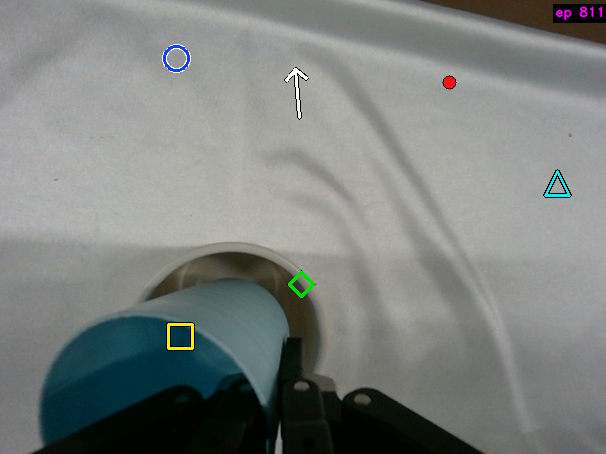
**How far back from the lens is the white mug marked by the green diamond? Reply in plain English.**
257 mm from the camera.

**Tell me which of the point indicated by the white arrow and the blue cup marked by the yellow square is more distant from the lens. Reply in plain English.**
The point indicated by the white arrow, it's more distant.

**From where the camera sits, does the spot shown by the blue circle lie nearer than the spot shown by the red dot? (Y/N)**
Y.

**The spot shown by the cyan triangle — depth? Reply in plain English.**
The spot shown by the cyan triangle sits about 308 mm away.

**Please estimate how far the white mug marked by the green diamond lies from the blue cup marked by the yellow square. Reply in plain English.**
Around 96 mm.

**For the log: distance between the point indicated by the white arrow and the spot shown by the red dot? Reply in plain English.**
It's about 123 mm.

